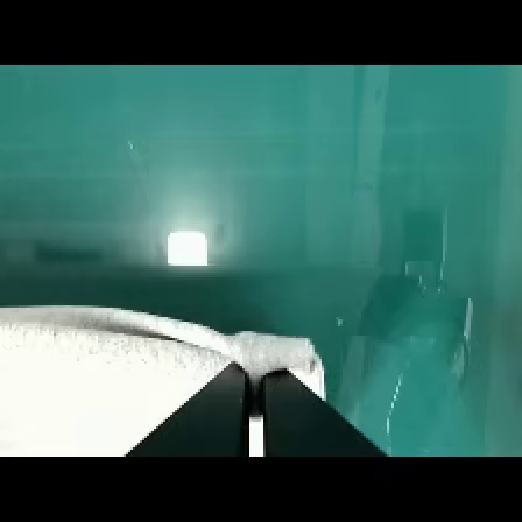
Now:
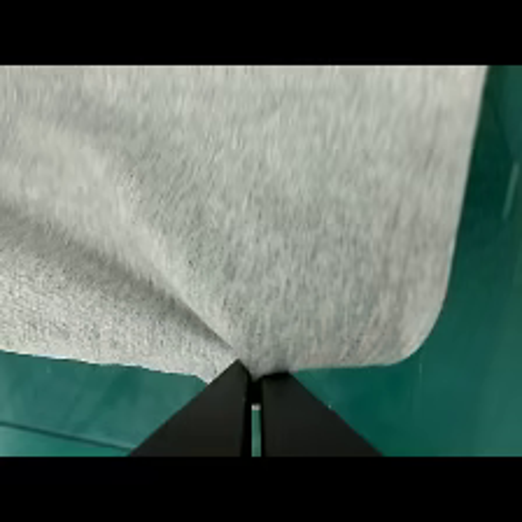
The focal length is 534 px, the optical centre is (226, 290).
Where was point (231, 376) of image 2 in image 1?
on the gripper
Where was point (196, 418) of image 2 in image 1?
on the gripper
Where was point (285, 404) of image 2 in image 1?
on the gripper
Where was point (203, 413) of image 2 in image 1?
on the gripper
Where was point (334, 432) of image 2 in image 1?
on the gripper
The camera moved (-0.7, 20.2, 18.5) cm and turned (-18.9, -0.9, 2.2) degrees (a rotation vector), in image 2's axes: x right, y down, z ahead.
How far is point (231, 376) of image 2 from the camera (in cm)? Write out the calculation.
In image 1: it moves with the camera, so can't triangulate
Depth ≈ 14.7 cm
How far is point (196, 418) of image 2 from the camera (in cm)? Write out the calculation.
In image 1: it moves with the camera, so can't triangulate
Depth ≈ 12.0 cm
